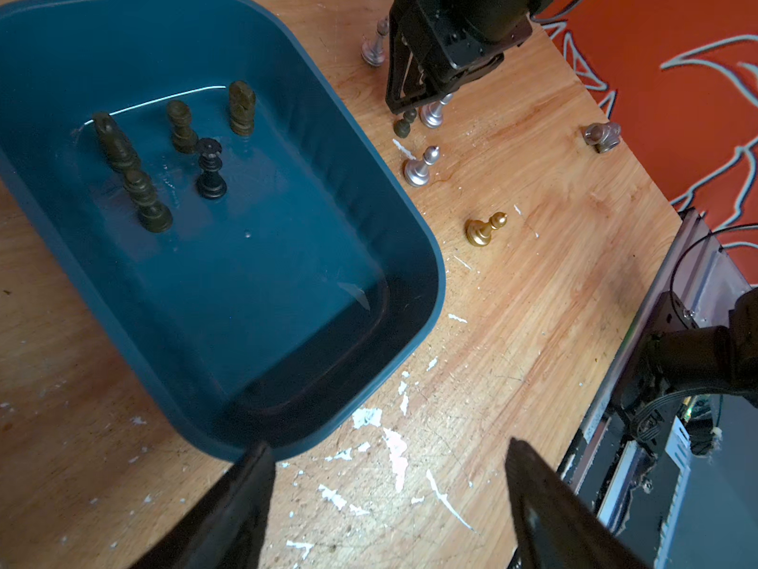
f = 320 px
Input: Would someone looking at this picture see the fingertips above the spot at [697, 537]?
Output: Yes.
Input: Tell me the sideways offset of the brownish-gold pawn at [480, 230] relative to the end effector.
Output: Right: 0.088 meters.
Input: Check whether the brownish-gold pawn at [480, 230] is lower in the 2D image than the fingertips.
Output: No.
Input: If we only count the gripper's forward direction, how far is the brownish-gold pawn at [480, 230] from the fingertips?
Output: 0.218 meters.
